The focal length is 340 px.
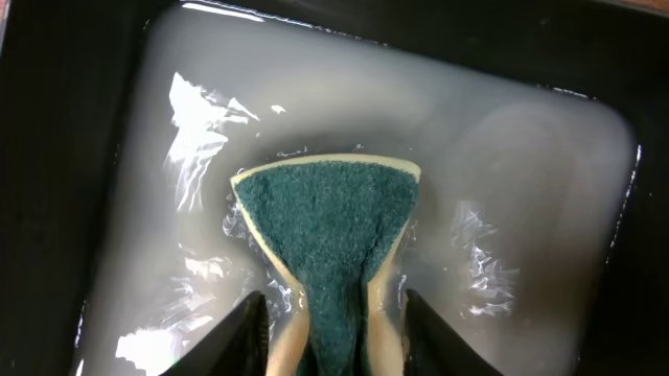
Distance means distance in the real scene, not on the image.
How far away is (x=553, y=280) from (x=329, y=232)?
87 mm

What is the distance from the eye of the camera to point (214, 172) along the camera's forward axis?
0.118 metres

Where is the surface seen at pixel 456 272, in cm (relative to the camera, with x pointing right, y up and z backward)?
(4.3, -2.9, -11.9)

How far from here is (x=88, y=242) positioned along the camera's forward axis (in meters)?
0.114

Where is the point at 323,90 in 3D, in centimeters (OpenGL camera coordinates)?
(-0.4, 3.4, -11.6)

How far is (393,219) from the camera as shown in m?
0.089

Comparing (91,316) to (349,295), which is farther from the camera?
(91,316)

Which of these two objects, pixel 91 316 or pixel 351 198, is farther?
pixel 91 316

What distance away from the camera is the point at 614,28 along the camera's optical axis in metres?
0.081

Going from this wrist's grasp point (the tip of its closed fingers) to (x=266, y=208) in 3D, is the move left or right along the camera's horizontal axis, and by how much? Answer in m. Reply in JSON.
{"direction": "left", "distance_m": 0.017}

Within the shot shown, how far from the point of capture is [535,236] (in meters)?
0.118

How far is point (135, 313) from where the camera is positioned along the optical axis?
12.1 cm

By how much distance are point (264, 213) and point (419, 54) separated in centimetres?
7.4

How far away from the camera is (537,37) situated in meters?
0.090

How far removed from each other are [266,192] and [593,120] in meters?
0.112

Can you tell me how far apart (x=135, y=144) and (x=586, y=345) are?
0.172m

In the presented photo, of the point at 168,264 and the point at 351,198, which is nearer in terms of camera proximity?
the point at 351,198

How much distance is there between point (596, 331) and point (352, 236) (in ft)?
0.315

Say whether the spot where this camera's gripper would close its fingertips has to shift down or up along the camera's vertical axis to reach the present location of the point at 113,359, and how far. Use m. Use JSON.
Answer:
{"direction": "down", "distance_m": 0.029}

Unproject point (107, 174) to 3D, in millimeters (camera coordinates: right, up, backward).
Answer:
(-77, 5, -114)

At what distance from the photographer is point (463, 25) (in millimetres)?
93

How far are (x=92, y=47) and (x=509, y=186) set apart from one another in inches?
5.43

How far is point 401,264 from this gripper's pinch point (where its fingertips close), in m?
0.035

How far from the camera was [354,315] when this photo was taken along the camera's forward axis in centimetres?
8.9

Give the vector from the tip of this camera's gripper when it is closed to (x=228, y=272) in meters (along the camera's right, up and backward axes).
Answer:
(-0.037, 0.004, -0.025)
